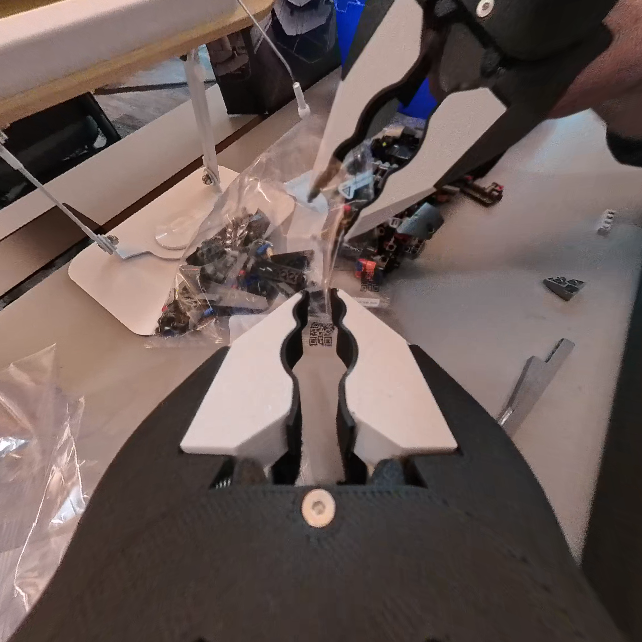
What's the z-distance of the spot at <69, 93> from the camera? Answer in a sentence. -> The depth is 15.9 cm.
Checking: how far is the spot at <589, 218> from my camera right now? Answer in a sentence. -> That's 27.8 cm.
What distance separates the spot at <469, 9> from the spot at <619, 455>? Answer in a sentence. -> They're about 25.3 cm apart.
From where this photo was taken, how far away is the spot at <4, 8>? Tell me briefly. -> Roughly 12.7 cm.
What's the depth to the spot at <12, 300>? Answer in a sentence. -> I'd say 28.7 cm.
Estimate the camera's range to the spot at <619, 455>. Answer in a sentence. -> I'd estimate 16.8 cm.
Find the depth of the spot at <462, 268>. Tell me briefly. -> Estimated at 26.1 cm.
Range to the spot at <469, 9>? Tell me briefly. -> 11.0 cm.
